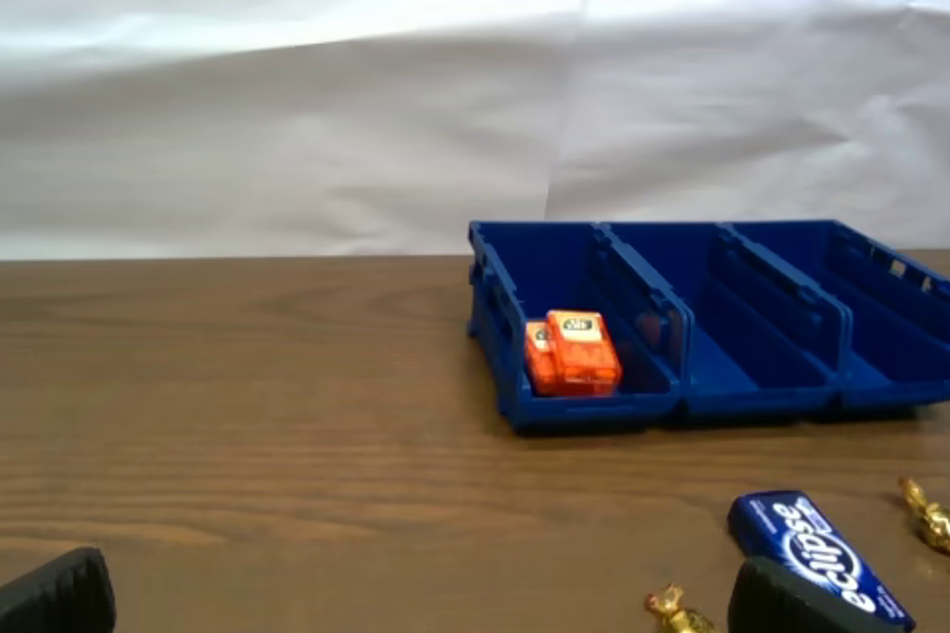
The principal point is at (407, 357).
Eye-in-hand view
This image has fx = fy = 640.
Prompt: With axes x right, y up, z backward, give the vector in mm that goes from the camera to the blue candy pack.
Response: (177, -81, -303)

